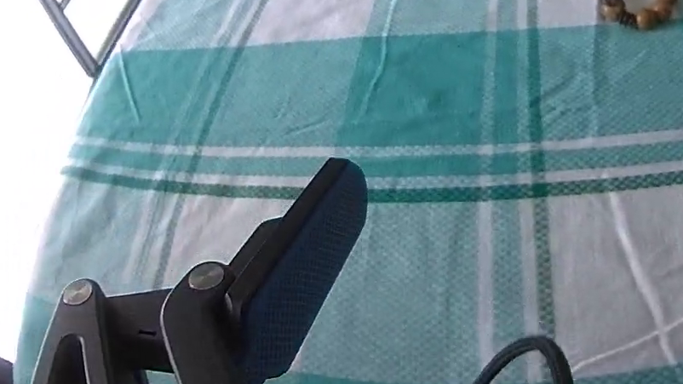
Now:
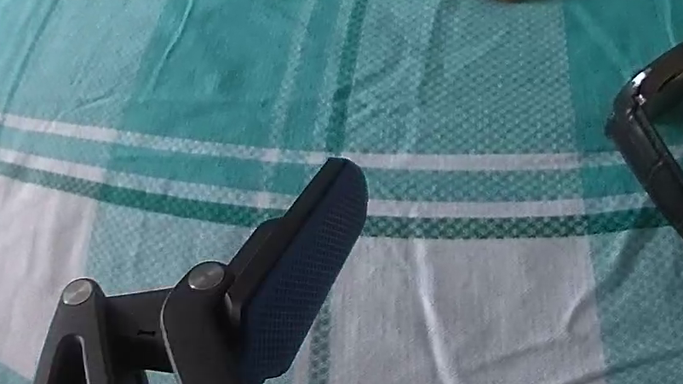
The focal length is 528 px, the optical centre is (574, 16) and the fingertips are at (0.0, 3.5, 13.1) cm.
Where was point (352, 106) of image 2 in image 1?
[544, 109]
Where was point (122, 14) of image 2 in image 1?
[316, 60]
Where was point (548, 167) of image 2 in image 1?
out of view
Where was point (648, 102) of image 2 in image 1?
out of view
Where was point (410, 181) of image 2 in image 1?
[599, 155]
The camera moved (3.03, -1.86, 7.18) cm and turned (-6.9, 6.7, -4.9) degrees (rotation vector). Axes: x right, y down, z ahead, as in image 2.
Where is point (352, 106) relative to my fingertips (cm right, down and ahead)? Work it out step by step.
Same point in image 1: (544, 109)
Lens distortion: too large to triangulate
Depth by eye: about 16.2 cm
Right of the camera: about -7.4 cm
Down from the camera: about 3.0 cm
From the fingertips = (right, down, depth) - fingertips = (-7.4, 3.0, 16.2) - (0.0, 3.5, 13.1) = (-7.4, -0.5, 3.1) cm
Between the fingers? no
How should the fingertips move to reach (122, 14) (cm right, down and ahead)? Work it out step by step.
Same point in image 1: (316, 60)
Lens distortion: too large to triangulate
Depth by eye: about 16.5 cm
Right of the camera: about -19.6 cm
Down from the camera: about -0.1 cm
From the fingertips = (right, down, depth) - fingertips = (-19.6, -0.1, 16.5) - (0.0, 3.5, 13.1) = (-19.6, -3.6, 3.4) cm
Between the fingers? no
